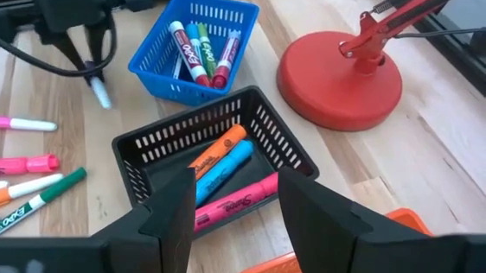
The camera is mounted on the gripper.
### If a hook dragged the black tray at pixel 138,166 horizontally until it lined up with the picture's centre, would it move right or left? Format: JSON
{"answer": "right"}

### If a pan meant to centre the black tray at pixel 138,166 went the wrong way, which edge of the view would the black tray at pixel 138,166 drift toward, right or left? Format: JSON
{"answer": "left"}

